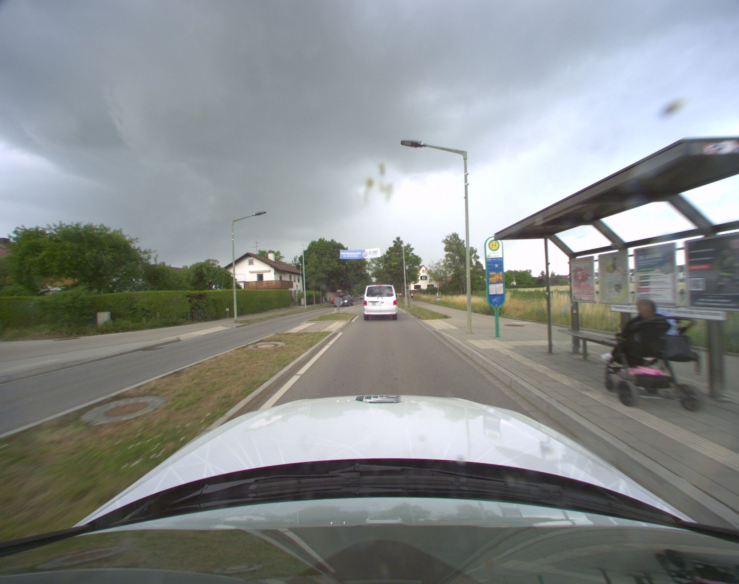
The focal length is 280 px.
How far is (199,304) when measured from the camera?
17.3 m

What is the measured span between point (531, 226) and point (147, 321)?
18.9 m

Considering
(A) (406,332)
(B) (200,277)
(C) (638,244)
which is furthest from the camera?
(B) (200,277)

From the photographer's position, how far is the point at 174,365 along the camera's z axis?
21.3 feet

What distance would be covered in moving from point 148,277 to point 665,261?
2644cm

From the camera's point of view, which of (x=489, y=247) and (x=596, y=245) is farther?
(x=489, y=247)

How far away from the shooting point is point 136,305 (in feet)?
51.1

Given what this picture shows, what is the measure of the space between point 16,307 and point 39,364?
41.9 ft

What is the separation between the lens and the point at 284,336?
9.73 metres

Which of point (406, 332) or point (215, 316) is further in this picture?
point (215, 316)

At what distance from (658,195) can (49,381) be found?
10.9m

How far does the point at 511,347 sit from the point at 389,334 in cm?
445

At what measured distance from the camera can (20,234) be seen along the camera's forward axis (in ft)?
52.3

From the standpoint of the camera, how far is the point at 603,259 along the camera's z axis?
4.96 m

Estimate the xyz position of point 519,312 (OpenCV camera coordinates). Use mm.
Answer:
(7783, 1193, 14887)

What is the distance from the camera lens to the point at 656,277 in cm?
402

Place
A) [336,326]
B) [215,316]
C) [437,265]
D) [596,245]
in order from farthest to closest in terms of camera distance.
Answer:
[437,265], [215,316], [336,326], [596,245]

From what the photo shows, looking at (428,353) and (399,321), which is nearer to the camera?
(428,353)

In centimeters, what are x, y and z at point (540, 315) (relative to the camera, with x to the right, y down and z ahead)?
(762, 116, 1270)

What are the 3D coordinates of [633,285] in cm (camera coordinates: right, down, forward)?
(413, -8, 442)

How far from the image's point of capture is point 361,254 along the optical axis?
2992 cm

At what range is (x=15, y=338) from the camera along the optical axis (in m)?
12.9

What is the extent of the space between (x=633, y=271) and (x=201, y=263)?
1272 inches
